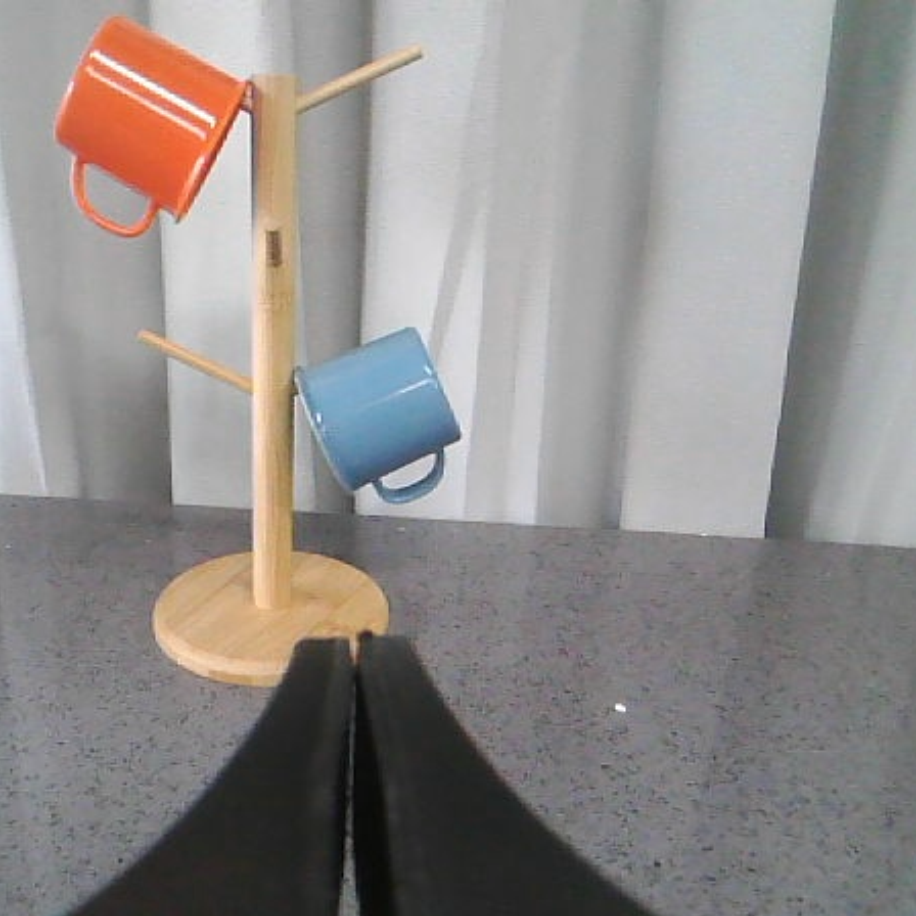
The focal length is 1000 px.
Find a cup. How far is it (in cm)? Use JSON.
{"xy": [148, 113], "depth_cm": 43.7}
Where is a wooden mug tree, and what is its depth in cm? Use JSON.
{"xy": [230, 618], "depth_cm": 54.4}
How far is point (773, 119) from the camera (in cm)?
57.6
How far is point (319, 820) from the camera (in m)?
0.076
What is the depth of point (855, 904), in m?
0.389
